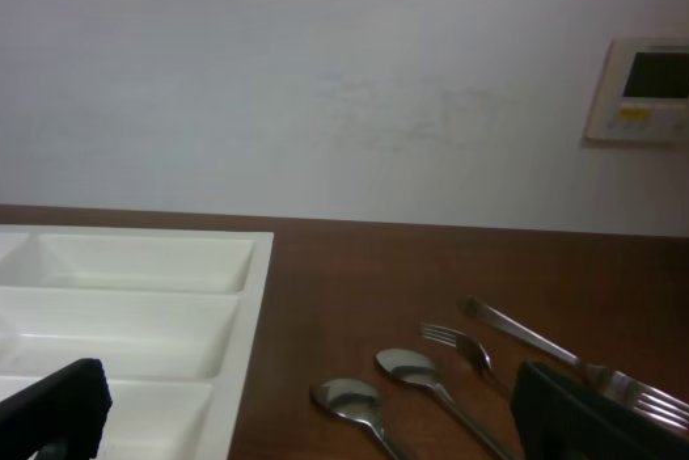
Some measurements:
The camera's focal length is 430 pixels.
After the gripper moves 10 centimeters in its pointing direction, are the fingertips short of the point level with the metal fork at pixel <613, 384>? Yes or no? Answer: Yes.
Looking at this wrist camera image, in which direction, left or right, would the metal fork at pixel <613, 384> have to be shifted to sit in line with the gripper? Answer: Left.
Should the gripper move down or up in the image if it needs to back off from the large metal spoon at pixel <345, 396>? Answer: Up.
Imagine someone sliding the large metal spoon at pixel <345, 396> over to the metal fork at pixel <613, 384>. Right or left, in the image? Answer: Right.
